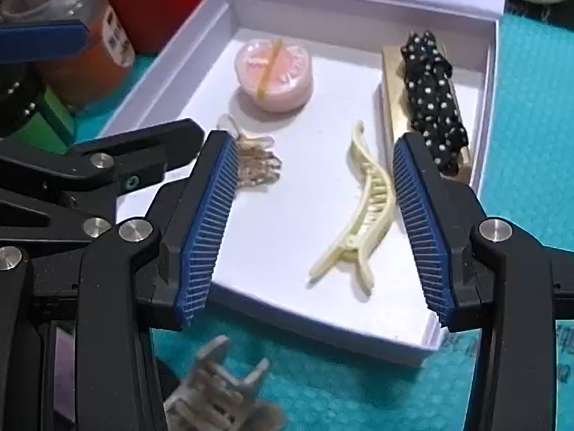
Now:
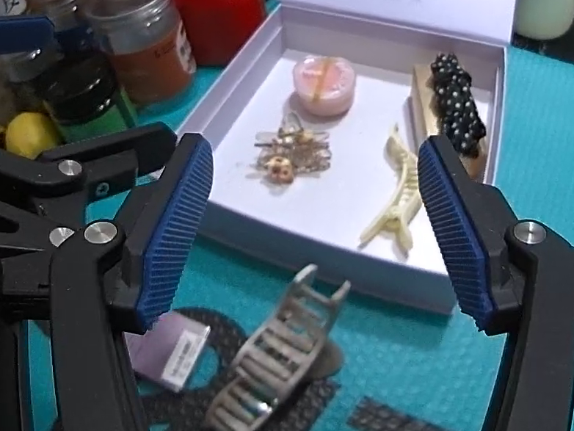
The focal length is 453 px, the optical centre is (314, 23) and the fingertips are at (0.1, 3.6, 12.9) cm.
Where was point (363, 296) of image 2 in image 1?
[314, 343]
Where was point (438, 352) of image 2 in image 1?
[402, 412]
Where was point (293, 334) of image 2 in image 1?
[207, 408]
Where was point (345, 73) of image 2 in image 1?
[298, 60]
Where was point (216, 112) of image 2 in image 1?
[149, 111]
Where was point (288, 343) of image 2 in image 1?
[203, 418]
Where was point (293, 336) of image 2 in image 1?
[207, 411]
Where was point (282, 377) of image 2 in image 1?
out of view
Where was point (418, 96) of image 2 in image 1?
[386, 87]
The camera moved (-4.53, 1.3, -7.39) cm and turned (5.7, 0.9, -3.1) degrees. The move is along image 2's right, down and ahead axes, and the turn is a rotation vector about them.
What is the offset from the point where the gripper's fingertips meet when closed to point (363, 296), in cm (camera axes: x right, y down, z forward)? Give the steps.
In image 1: (314, 343)
Lens distortion: too large to triangulate
Depth ~ 25.8 cm
Right of the camera ~ 3.2 cm
Down from the camera ~ 17.9 cm
From the fingertips = (right, down, depth) - fingertips = (3.2, 17.9, 25.8) - (0.1, 3.6, 12.9) = (3.1, 14.3, 12.9) cm
Between the fingers? no
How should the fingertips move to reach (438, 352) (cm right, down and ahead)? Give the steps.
In image 1: (402, 412)
Lens distortion: too large to triangulate
Depth ~ 22.0 cm
Right of the camera ~ 7.7 cm
Down from the camera ~ 20.6 cm
From the fingertips = (right, down, depth) - fingertips = (7.7, 20.6, 22.0) - (0.1, 3.6, 12.9) = (7.6, 17.0, 9.1) cm
Between the fingers? no
